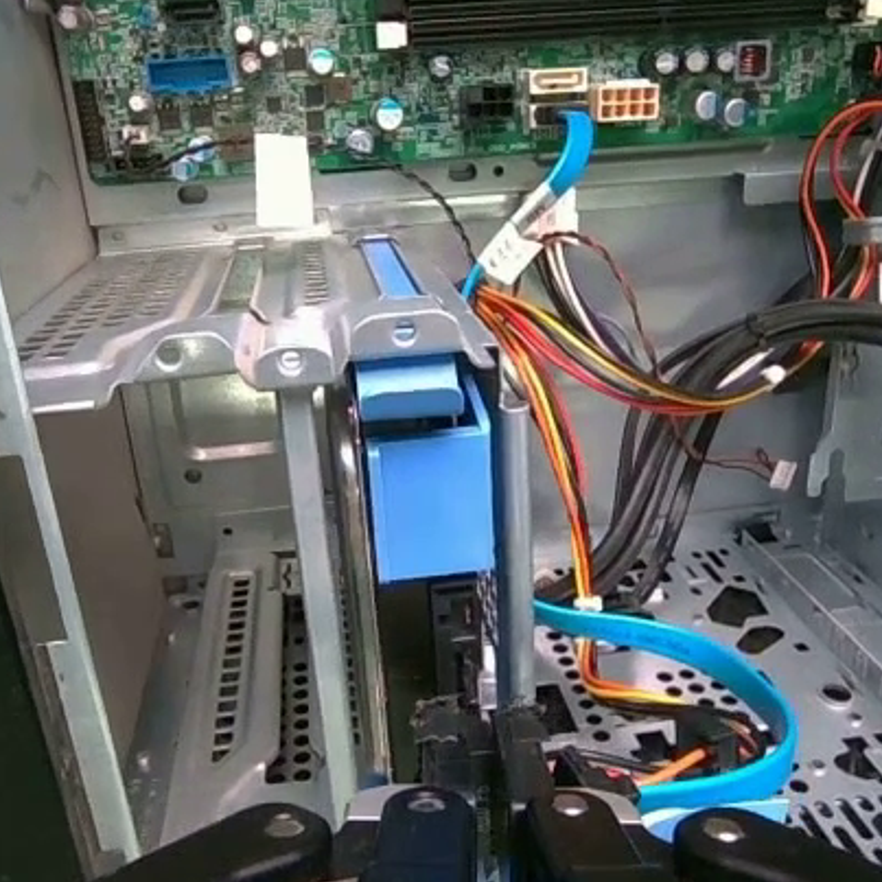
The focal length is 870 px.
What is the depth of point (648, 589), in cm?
30.7
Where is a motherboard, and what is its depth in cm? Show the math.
Pixel: (416, 29)
Opposite edges: (60, 38), (874, 38)
Span in pixels = 874 − 60 = 814 px
Actual span ≈ 24.9 cm
Depth = focal length × actual span / span in pixels = 870 × 24.9 / 814 = 26.6 cm
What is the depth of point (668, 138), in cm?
27.7
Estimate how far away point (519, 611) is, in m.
0.170
